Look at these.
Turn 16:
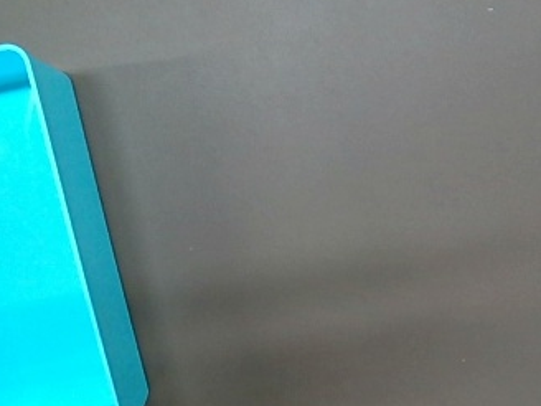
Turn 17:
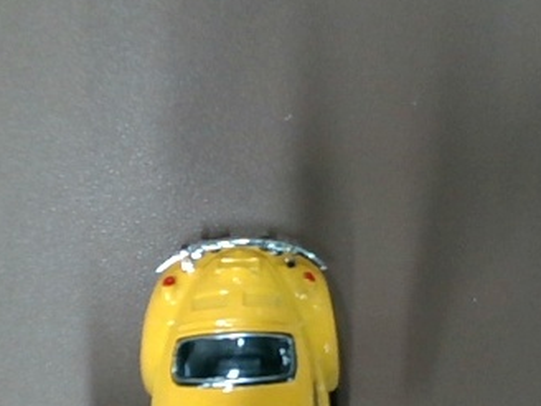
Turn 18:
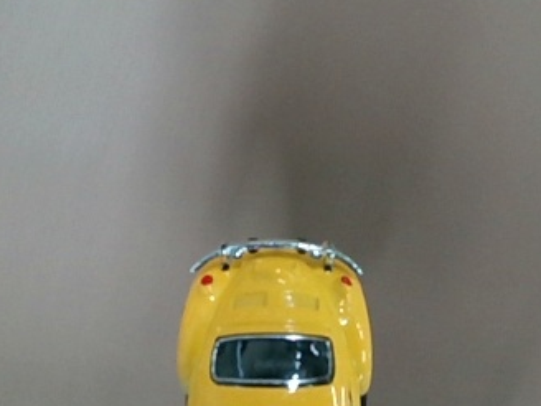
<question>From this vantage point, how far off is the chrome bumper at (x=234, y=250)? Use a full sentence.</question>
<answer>From the lens, the chrome bumper at (x=234, y=250) is about 158 mm away.</answer>
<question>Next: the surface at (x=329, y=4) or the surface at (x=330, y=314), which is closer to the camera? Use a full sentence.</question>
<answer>Between the surface at (x=329, y=4) and the surface at (x=330, y=314), the one closer to the camera is the surface at (x=330, y=314).</answer>
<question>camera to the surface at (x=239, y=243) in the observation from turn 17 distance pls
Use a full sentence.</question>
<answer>The image puts the surface at (x=239, y=243) in the observation from turn 17 at a depth of 154 mm.</answer>
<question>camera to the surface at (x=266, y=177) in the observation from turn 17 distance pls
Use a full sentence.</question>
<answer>The surface at (x=266, y=177) in the observation from turn 17 is at a depth of 154 mm.</answer>
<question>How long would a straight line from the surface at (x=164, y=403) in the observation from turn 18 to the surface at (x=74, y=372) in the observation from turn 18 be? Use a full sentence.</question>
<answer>The Euclidean distance from the surface at (x=164, y=403) in the observation from turn 18 to the surface at (x=74, y=372) in the observation from turn 18 measures 48 mm.</answer>
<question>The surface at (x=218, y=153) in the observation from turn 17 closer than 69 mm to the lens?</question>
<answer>no</answer>
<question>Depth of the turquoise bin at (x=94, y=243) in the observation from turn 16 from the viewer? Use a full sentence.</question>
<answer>Along the camera's viewing axis, the turquoise bin at (x=94, y=243) in the observation from turn 16 is 515 mm out.</answer>
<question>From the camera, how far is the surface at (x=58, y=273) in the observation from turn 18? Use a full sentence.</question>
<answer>The depth at the surface at (x=58, y=273) in the observation from turn 18 is 308 mm.</answer>
